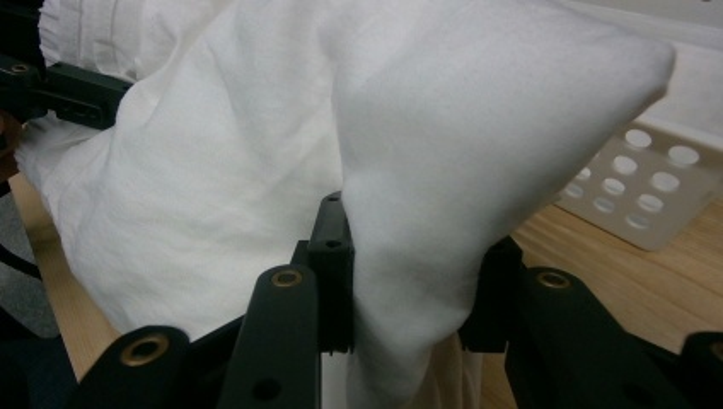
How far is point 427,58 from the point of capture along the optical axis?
0.060 m

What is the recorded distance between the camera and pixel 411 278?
6.9cm

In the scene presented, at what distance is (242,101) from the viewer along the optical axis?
0.370 feet

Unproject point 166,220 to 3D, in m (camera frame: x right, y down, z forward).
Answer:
(-0.067, 0.006, 0.127)

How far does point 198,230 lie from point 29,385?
9.87 inches

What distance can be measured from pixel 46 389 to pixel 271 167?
0.270 m

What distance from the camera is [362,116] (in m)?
0.070

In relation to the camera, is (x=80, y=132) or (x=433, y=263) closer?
(x=433, y=263)

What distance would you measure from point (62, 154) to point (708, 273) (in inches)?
12.16

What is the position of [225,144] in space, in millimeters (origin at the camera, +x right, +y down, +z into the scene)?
(-45, -20, 123)

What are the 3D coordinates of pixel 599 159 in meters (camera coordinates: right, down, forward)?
(0.104, -0.019, 0.160)

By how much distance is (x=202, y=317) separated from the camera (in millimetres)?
97

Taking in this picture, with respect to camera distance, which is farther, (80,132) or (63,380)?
(63,380)

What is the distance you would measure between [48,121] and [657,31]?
0.391 metres

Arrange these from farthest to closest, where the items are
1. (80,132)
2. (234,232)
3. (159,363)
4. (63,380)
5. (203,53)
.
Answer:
(63,380) → (80,132) → (203,53) → (234,232) → (159,363)

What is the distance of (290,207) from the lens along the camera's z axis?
0.316ft

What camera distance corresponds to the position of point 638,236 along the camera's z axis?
17.6cm

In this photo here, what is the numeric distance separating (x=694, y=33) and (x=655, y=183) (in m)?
0.195

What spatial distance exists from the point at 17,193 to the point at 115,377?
38.8 cm

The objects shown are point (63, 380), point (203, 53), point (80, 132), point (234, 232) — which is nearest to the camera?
point (234, 232)

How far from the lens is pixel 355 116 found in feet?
0.237

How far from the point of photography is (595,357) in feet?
0.169
